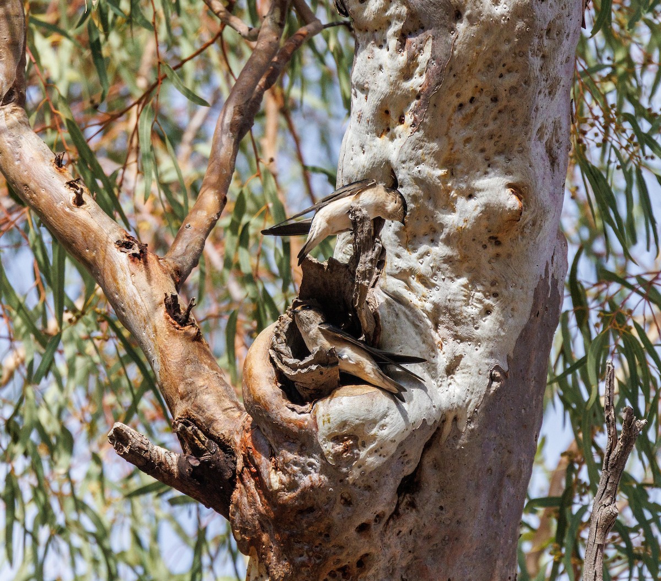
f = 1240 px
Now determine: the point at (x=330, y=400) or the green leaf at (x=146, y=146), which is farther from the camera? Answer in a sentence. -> The green leaf at (x=146, y=146) is the more distant one.
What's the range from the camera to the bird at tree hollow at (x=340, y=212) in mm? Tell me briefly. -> About 1020 mm from the camera.
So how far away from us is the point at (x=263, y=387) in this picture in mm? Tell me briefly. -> Approximately 999 mm.
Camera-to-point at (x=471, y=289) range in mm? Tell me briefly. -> About 1036 mm.
